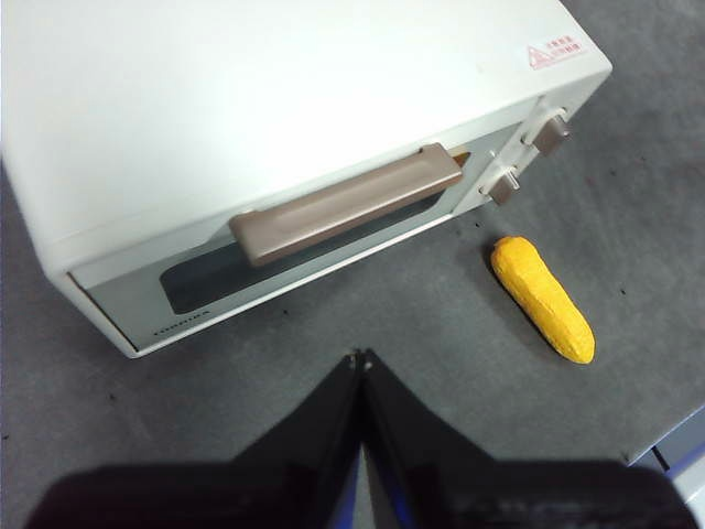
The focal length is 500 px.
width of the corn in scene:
4 centimetres.
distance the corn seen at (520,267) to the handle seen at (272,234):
29 centimetres.
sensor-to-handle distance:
26 centimetres.
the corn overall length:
14 centimetres.
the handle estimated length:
13 centimetres.
